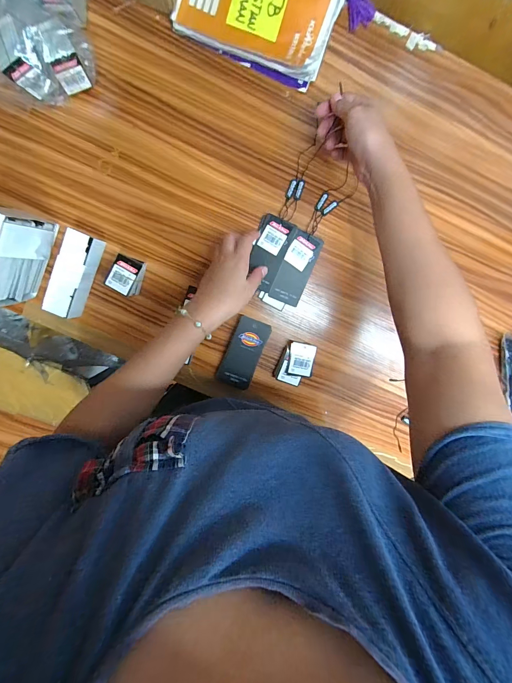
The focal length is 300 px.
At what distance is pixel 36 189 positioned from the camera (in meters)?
0.446

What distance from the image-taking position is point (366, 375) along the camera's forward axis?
0.505 m

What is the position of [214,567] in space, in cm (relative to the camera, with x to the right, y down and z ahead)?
(-2.2, 12.3, 16.6)

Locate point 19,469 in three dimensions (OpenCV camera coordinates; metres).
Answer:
(-0.193, 0.105, 0.249)

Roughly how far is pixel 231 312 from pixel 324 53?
386mm

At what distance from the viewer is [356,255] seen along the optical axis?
47.6 centimetres

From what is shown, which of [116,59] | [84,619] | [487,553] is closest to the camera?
[84,619]

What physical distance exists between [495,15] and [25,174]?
66.2 centimetres

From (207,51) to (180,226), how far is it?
0.775 ft

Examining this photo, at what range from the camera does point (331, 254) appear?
47.2cm

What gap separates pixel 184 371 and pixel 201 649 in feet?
1.220

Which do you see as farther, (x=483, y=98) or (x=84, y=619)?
(x=483, y=98)

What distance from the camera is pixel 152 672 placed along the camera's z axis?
128mm

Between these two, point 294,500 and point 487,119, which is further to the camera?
point 487,119

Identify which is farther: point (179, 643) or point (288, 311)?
point (288, 311)

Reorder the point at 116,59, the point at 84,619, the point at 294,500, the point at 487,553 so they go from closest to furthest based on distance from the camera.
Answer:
the point at 84,619 < the point at 487,553 < the point at 294,500 < the point at 116,59

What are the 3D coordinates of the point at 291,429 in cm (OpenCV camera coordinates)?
(3.2, 7.9, 27.3)

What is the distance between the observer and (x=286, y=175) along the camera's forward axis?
0.451 m

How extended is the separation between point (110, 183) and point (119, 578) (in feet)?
1.592

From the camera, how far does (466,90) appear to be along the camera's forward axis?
43.7 centimetres

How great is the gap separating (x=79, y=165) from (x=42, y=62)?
4.34 inches

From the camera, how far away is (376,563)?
0.173m

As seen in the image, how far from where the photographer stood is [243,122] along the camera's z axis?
439mm
